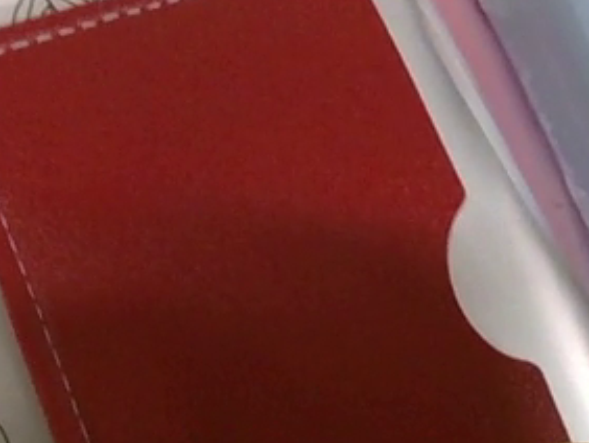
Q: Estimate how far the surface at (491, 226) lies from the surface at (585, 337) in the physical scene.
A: Approximately 20 mm
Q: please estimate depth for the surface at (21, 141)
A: Approximately 96 mm
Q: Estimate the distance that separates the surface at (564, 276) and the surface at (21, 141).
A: Approximately 76 mm
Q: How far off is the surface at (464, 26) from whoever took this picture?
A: Approximately 122 mm
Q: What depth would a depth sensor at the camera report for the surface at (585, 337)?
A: Approximately 117 mm
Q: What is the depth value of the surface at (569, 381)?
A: Approximately 115 mm
